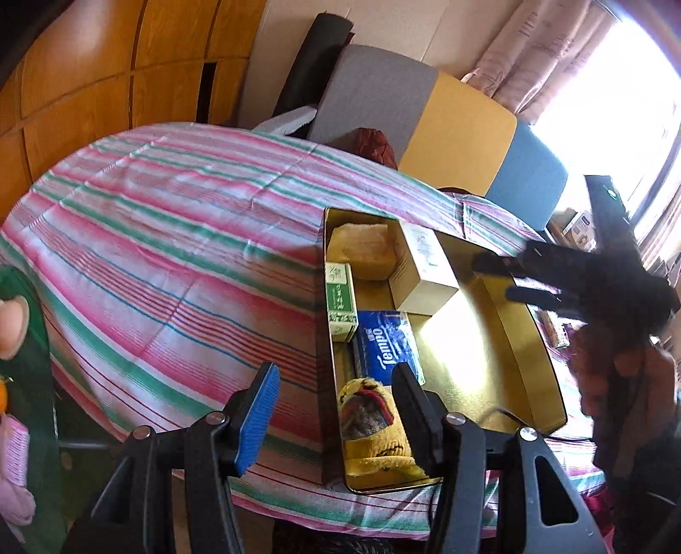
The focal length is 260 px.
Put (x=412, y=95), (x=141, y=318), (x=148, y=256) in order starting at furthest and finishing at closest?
(x=412, y=95) → (x=148, y=256) → (x=141, y=318)

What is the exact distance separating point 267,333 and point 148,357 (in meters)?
0.111

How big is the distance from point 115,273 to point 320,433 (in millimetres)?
260

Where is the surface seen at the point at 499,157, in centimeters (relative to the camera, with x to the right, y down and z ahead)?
(66.6, -56.9, 79.3)

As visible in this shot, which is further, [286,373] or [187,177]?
[187,177]

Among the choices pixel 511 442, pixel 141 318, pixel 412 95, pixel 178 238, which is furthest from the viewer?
pixel 412 95

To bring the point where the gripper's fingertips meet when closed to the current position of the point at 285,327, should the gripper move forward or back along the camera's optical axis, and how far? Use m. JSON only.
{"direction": "forward", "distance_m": 0.105}

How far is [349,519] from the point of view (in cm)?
14.9

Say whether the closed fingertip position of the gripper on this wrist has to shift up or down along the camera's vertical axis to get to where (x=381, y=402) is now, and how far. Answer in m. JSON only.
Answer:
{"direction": "down", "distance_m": 0.033}

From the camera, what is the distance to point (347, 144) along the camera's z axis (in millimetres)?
905

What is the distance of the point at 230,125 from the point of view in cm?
106.8

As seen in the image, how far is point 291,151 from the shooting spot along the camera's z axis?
467 millimetres

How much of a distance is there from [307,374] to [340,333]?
0.147 feet

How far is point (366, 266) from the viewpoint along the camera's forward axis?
274 mm

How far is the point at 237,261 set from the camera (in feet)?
0.878

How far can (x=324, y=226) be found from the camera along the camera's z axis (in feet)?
0.845

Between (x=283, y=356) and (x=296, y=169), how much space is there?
0.351 meters

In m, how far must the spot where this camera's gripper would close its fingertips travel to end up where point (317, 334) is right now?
0.106

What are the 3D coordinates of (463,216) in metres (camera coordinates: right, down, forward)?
(0.281, -0.176, 0.502)

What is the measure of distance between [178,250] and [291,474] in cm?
24.9

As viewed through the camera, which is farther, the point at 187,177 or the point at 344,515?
the point at 187,177

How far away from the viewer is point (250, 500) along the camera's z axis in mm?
141

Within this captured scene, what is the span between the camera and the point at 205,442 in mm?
62

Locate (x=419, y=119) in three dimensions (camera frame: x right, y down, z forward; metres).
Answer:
(0.321, -0.677, 0.791)

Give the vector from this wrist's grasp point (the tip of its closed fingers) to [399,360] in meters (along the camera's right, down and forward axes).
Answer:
(0.055, 0.018, 0.080)

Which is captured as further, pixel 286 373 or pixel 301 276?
pixel 301 276

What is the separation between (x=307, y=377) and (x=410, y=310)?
0.136 metres
